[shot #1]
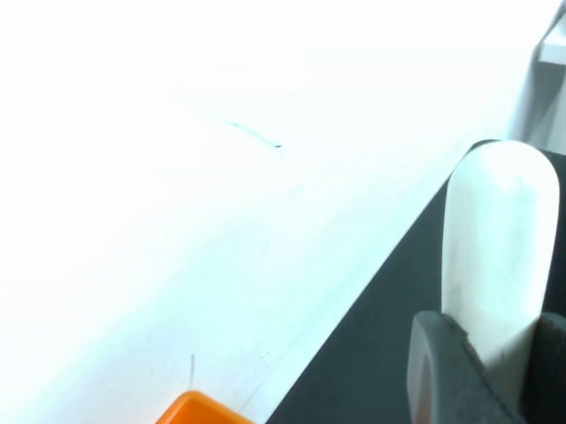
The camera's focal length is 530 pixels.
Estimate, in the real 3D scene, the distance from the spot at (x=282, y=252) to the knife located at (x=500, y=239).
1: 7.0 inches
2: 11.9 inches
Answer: 2: 11.9 inches
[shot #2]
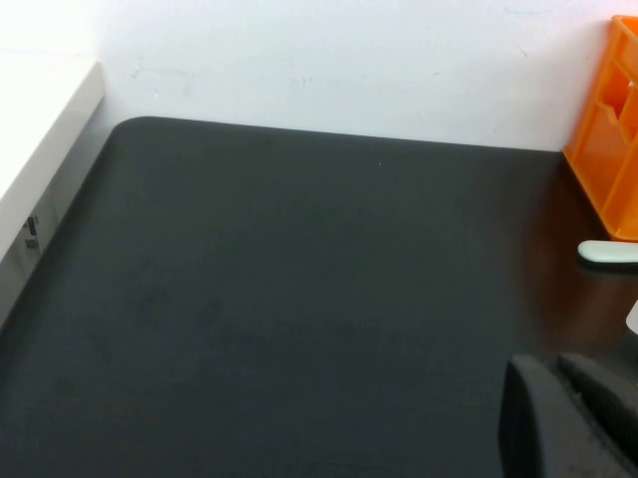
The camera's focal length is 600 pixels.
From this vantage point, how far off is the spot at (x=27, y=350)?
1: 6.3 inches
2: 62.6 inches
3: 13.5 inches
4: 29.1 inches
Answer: 3: 13.5 inches
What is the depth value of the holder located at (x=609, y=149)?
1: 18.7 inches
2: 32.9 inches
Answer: 1: 18.7 inches
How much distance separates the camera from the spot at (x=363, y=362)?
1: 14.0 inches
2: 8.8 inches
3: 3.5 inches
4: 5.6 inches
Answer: 1: 14.0 inches
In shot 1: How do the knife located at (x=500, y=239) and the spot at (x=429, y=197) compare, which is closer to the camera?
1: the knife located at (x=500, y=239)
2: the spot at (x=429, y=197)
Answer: 1: the knife located at (x=500, y=239)
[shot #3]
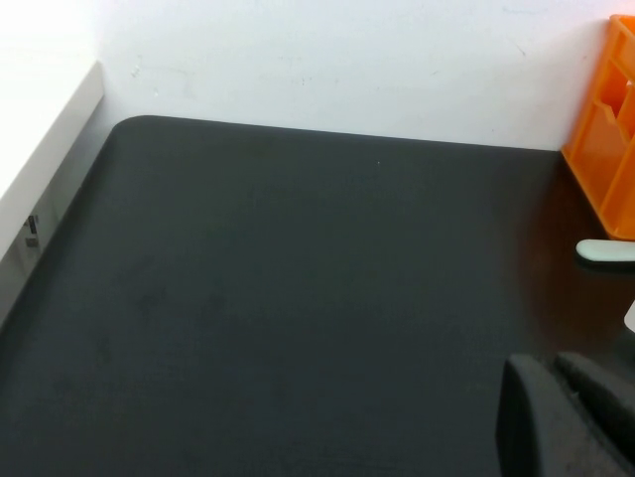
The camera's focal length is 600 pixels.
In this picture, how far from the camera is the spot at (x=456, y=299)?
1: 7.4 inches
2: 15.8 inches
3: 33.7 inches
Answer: 2: 15.8 inches
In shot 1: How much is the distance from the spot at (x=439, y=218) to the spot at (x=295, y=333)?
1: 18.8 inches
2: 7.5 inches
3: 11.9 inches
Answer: 3: 11.9 inches
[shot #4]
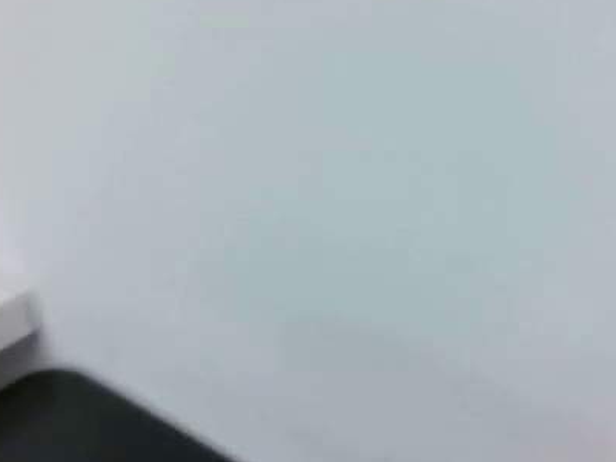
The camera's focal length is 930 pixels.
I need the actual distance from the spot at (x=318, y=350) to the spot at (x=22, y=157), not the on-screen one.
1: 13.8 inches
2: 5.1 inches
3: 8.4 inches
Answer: 3: 8.4 inches
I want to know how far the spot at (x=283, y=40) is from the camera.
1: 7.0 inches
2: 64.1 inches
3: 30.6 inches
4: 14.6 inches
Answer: 4: 14.6 inches
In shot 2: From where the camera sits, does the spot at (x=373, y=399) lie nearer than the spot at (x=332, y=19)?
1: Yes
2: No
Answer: 1: Yes
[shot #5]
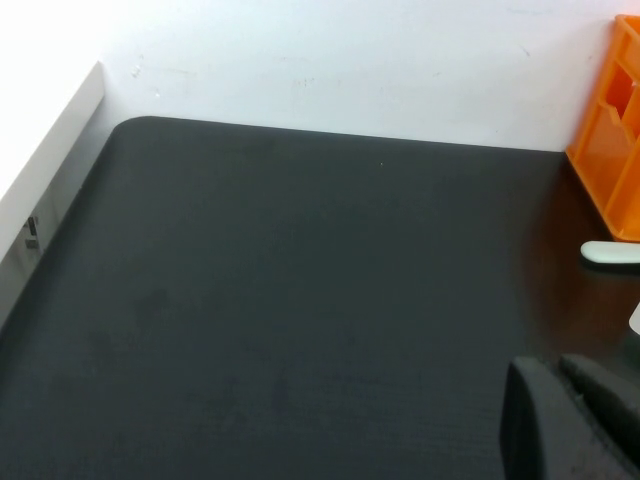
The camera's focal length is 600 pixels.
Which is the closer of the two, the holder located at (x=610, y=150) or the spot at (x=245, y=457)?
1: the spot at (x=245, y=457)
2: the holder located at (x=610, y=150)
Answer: 1: the spot at (x=245, y=457)
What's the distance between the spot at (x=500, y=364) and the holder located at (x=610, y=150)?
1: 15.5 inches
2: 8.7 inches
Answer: 2: 8.7 inches
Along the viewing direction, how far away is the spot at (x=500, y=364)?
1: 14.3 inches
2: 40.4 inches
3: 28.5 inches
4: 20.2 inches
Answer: 1: 14.3 inches
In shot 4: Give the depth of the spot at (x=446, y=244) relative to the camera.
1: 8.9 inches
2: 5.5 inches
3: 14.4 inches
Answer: 3: 14.4 inches
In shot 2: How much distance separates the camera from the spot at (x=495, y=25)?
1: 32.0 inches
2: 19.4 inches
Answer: 2: 19.4 inches
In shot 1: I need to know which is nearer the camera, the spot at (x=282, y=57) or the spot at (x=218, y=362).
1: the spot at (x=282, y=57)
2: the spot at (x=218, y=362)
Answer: 1: the spot at (x=282, y=57)
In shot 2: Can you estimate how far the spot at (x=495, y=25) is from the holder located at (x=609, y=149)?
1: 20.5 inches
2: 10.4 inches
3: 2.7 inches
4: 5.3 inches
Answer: 4: 5.3 inches
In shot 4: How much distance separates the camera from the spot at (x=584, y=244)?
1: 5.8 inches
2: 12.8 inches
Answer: 2: 12.8 inches
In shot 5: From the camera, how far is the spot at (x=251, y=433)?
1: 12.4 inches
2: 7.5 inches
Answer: 1: 12.4 inches
